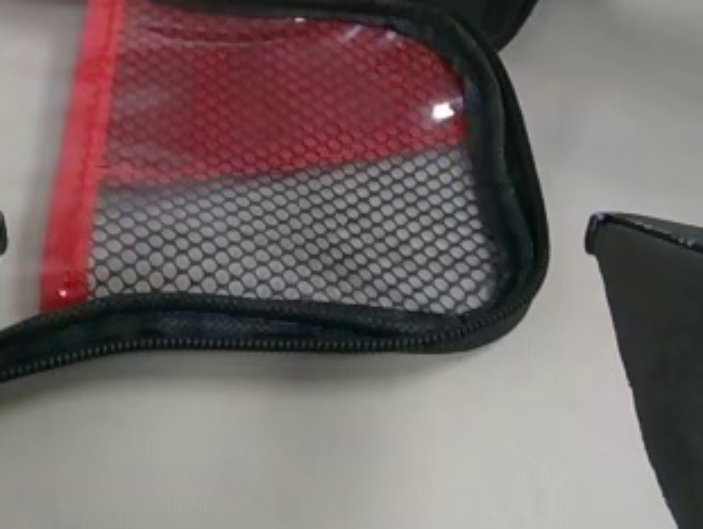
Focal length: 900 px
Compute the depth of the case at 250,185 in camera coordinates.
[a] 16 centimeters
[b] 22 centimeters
b
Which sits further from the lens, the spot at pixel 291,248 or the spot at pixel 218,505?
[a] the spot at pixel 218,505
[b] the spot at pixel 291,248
b
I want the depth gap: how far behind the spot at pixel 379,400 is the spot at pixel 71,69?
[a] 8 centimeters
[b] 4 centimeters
b
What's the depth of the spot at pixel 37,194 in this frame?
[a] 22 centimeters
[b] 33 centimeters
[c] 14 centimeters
a
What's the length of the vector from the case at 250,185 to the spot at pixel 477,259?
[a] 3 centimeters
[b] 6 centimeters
b
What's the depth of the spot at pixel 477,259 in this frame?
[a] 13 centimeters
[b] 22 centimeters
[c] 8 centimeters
b
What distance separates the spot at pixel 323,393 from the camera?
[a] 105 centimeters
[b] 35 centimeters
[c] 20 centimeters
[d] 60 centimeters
c
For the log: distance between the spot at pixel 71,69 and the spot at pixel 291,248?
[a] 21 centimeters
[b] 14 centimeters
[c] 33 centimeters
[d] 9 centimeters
d
